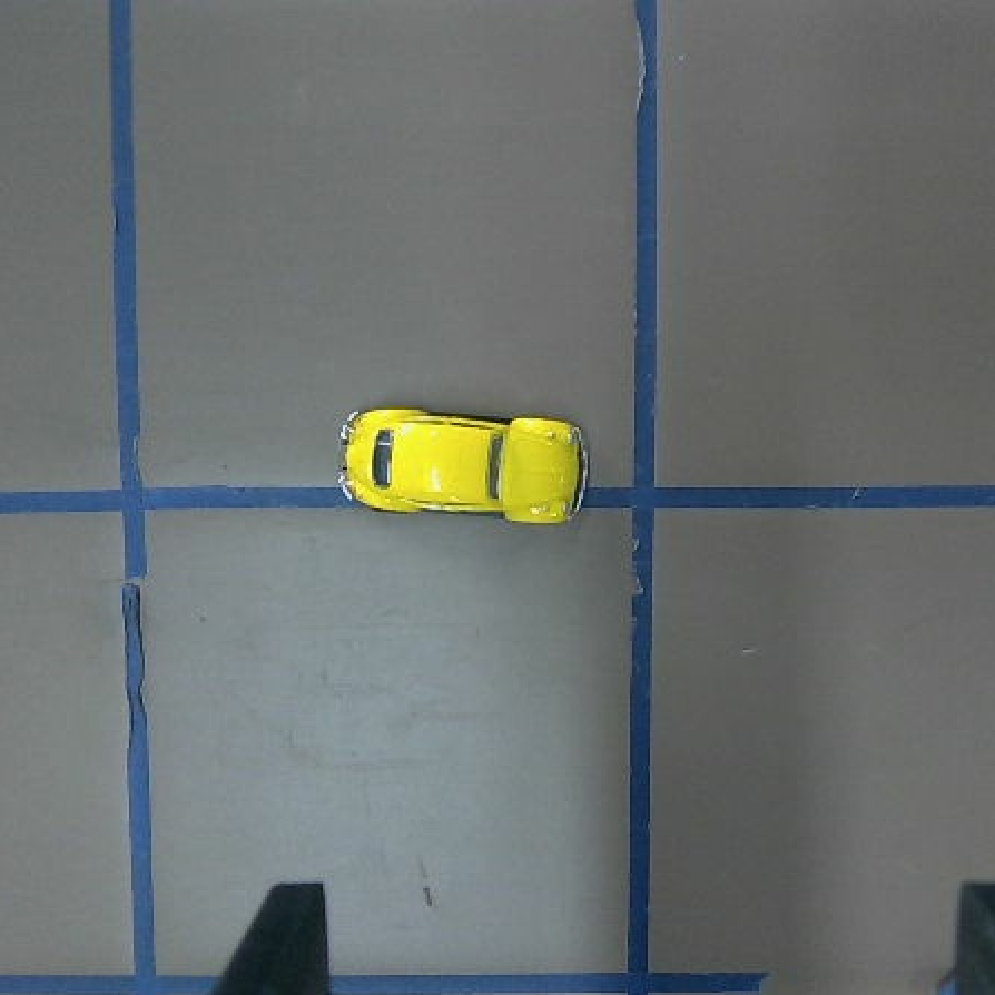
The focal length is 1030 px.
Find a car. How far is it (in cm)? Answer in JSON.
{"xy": [406, 457], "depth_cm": 45.3}
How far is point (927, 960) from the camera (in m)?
0.511
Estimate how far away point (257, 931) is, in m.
0.130
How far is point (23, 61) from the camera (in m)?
0.471
